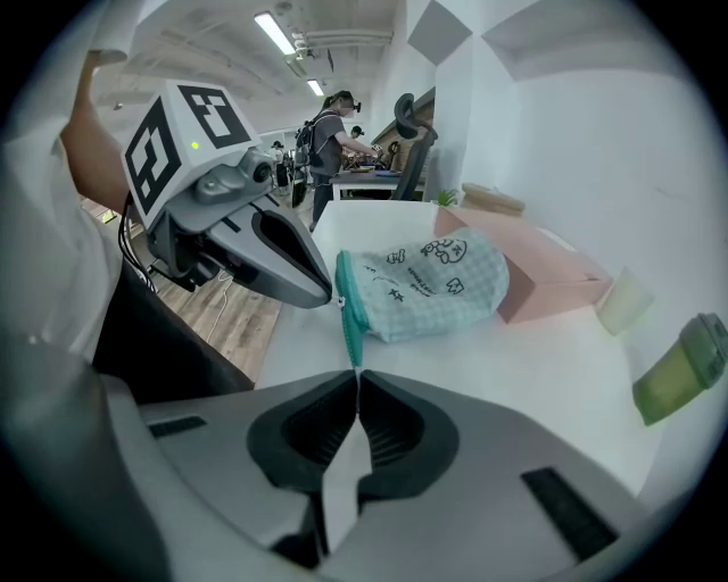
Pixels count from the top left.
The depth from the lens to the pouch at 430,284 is 18.1 centimetres.
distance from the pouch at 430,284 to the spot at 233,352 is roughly 118.4 centimetres
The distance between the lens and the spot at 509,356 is 13.3 centimetres.
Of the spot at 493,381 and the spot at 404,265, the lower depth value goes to the spot at 493,381.
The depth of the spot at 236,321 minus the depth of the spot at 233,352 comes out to 16.7 centimetres.
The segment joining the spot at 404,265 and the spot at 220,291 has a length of 168.2 centimetres.
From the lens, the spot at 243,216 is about 10.8 centimetres away.
